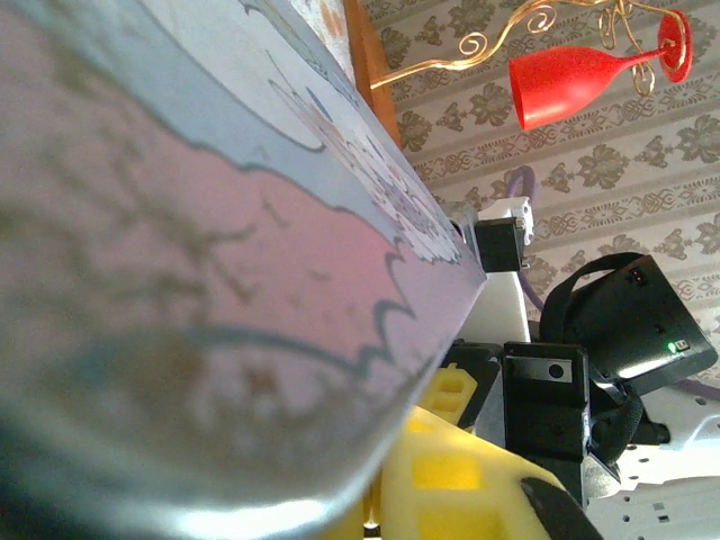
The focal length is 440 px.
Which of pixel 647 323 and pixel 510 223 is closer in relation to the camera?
pixel 510 223

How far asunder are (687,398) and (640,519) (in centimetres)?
17.2

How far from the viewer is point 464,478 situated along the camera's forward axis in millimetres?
73

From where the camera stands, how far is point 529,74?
482 mm

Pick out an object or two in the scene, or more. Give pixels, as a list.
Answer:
- tin box [226, 225]
- red glass [574, 82]

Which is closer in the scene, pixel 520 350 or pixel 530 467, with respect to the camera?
pixel 530 467

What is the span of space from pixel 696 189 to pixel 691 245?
0.08 m

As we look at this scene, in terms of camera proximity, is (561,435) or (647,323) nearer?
(561,435)

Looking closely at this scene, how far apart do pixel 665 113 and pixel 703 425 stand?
0.53 meters

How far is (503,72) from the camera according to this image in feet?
2.24

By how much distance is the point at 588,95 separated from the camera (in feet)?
1.60

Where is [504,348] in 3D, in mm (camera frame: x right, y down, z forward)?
(65, 36, 202)

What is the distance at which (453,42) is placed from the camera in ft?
2.30

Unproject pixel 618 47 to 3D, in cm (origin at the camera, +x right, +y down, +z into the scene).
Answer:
(37.2, -32.6, 63.4)

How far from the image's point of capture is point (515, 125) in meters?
0.69

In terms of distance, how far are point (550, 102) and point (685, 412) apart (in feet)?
1.14

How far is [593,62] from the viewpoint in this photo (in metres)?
0.47

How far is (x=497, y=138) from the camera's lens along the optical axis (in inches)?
27.53
